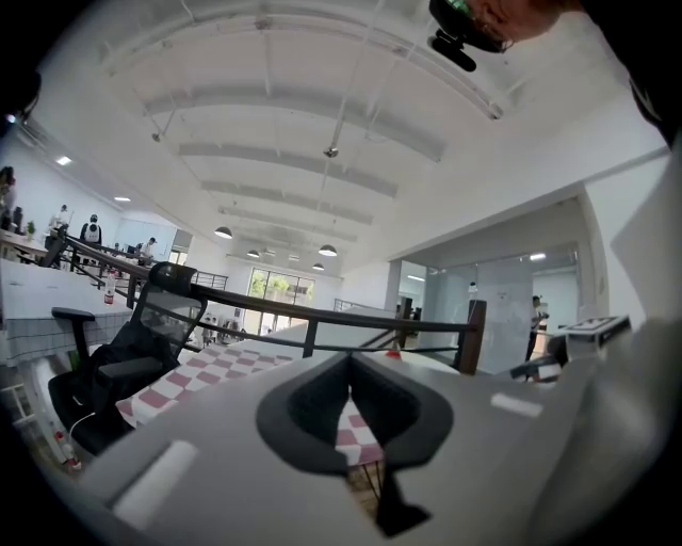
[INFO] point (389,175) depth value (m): 2.97
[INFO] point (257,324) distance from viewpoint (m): 5.27
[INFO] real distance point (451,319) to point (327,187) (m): 4.53
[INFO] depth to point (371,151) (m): 2.47
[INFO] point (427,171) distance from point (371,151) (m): 1.07
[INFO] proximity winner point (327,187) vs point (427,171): point (427,171)
